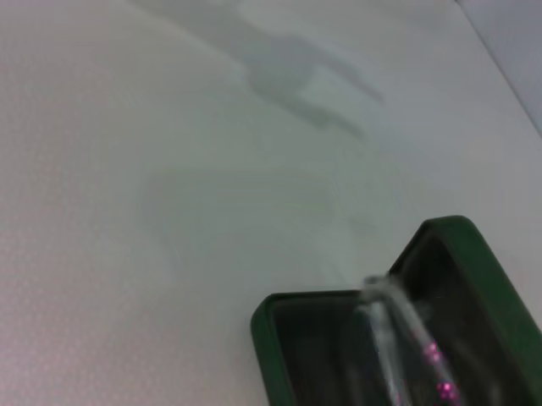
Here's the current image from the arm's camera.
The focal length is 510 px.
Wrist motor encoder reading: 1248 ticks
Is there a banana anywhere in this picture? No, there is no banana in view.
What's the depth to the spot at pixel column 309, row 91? about 36.6 centimetres
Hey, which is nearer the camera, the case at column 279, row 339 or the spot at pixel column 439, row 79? the case at column 279, row 339
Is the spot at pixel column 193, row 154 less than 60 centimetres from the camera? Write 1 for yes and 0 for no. 1
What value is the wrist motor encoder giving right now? The wrist motor encoder reads 1248 ticks.
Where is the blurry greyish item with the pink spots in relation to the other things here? It appears in or just over the dark green container.
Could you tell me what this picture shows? It shows a pale surface with a soft shadow across it and, at the lower right, a dark green container with a black interior and a blurry, shiny greyish item with pink spots.
